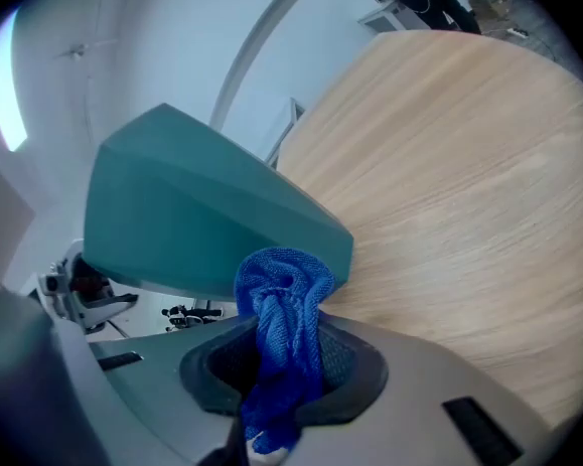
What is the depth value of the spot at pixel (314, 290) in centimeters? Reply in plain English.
The distance from the camera to the spot at pixel (314, 290) is 8.9 cm.

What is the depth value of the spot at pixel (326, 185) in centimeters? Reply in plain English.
The distance from the camera to the spot at pixel (326, 185) is 33.5 cm.

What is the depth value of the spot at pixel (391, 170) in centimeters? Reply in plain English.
The distance from the camera to the spot at pixel (391, 170) is 20.2 cm.

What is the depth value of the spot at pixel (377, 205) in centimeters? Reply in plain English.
The distance from the camera to the spot at pixel (377, 205) is 21.0 cm.

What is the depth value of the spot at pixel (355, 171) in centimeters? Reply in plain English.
The distance from the camera to the spot at pixel (355, 171) is 26.6 cm.

